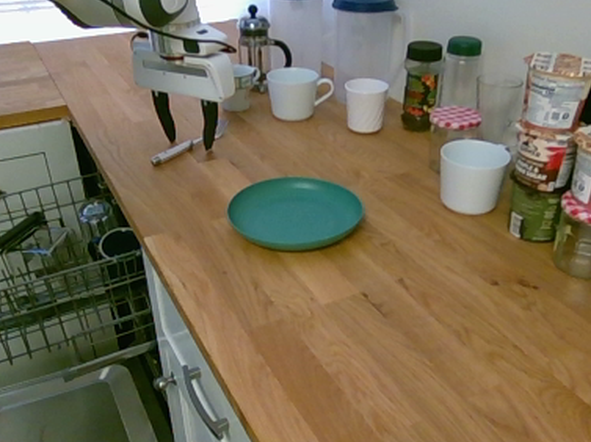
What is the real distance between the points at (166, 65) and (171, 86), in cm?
3.7
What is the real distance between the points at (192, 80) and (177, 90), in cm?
4.2
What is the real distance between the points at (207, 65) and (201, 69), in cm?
2.9
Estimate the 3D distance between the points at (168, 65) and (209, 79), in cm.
9.0
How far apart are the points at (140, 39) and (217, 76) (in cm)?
18.3
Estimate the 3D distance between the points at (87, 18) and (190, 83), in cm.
18.9
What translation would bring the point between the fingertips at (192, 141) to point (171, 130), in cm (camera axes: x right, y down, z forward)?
-3.8, -2.1, 0.4
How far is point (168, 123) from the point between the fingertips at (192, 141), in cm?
5.4
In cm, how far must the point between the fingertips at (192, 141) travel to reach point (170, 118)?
5.7
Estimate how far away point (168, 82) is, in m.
1.042
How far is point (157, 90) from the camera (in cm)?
107.6
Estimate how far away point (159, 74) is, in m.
1.045
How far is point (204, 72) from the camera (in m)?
0.992
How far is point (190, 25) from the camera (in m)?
0.969
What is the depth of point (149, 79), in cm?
106.3
